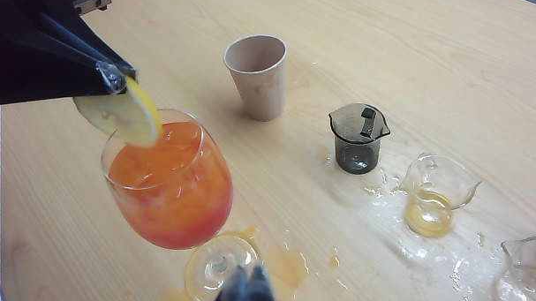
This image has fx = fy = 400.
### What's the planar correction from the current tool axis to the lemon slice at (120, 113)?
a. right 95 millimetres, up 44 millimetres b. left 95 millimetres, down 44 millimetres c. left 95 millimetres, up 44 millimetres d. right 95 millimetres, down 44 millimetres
b. left 95 millimetres, down 44 millimetres

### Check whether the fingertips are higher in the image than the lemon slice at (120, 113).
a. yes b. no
b. no

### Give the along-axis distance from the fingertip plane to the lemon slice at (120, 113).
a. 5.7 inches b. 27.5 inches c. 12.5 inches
a. 5.7 inches

